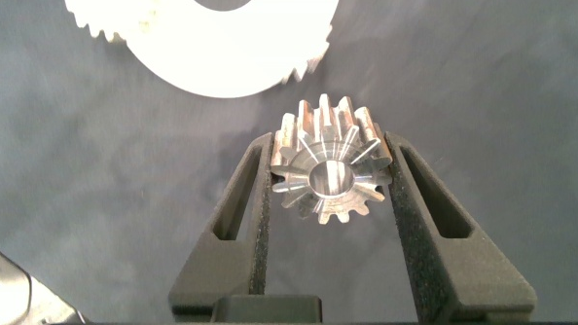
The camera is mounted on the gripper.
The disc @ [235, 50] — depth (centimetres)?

19.1 centimetres

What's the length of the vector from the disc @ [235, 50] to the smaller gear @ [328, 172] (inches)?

4.7 inches

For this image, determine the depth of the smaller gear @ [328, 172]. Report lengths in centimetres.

10.7 centimetres

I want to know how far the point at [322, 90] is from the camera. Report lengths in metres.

0.201 metres

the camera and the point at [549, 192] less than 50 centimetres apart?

yes

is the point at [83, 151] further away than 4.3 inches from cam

yes

